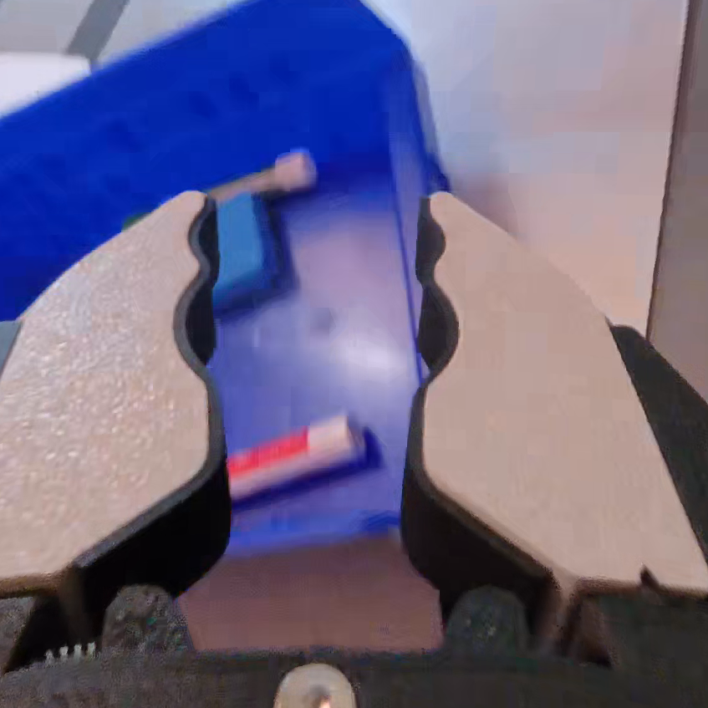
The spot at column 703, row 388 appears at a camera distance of 10 in.
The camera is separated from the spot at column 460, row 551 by 3 in.
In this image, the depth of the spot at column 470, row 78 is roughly 13 in.
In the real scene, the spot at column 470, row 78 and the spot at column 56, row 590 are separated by 13 in, point to point.
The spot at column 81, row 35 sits 20 in from the camera.
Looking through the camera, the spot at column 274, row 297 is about 13 in away.
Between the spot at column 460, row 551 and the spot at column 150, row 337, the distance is 2 in.
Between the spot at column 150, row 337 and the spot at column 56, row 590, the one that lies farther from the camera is the spot at column 150, row 337.
